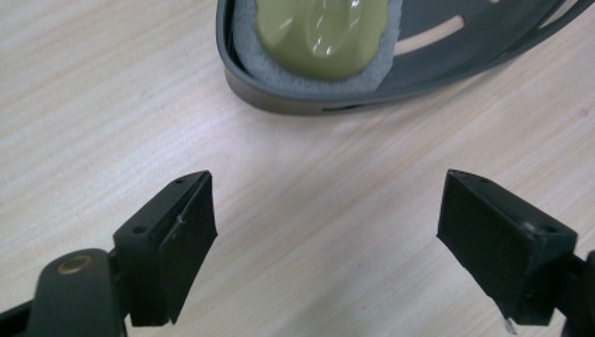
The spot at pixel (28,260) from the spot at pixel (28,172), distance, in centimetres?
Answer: Estimated: 4.3 cm.
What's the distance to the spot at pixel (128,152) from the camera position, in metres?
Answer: Somewhere near 0.153 m.
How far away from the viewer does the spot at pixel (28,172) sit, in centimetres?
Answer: Depth: 14.6 cm.
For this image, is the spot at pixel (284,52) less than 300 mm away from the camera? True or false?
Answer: true
